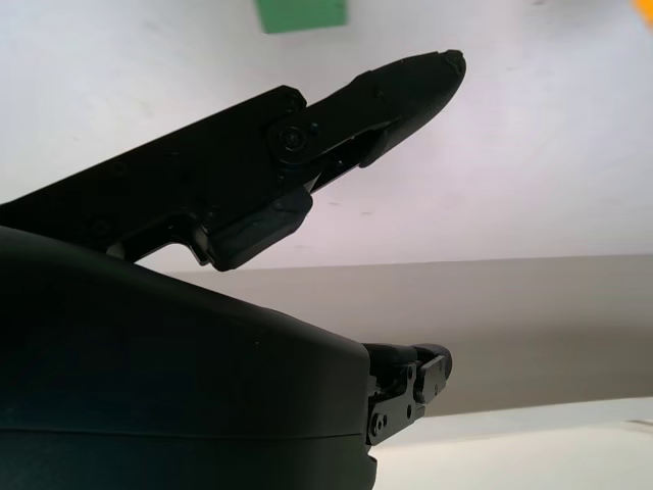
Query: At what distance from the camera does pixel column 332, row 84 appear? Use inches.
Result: 12.9 inches.
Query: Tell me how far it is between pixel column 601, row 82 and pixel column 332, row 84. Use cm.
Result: 23.2 centimetres.
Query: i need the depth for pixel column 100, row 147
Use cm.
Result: 38.2 centimetres.
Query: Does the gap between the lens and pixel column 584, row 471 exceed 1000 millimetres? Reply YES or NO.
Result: NO.
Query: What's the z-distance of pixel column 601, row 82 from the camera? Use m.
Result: 0.341 metres.
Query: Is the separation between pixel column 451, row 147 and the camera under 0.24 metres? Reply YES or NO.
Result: NO.
